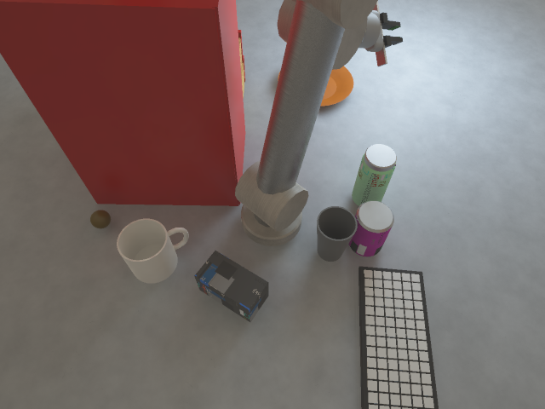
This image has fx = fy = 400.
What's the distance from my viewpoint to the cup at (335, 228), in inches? 32.5
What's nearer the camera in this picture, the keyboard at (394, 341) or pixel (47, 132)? keyboard at (394, 341)
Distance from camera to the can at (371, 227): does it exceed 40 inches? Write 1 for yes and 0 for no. 0
